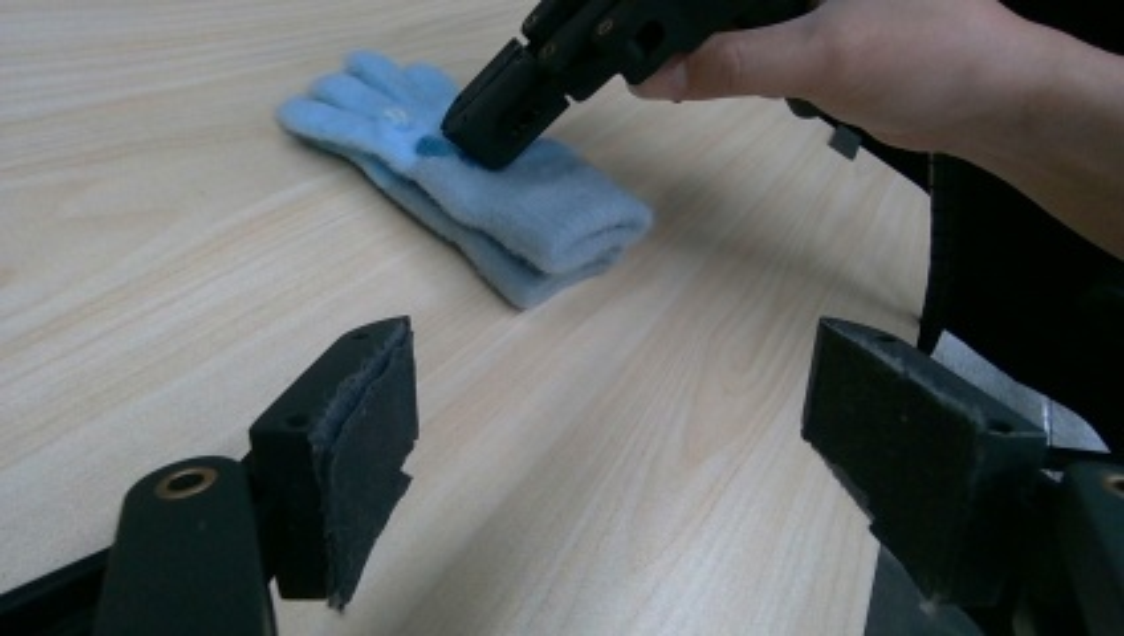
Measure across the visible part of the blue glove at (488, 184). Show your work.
Physical size ≈ 13.0 cm
Endpoints: (342, 72), (600, 271)
Apparent size = √((600 − 342)² + (271 − 72)²) = 326 px
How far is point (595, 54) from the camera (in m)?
0.17
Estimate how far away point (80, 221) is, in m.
0.16
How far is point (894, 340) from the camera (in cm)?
8.7
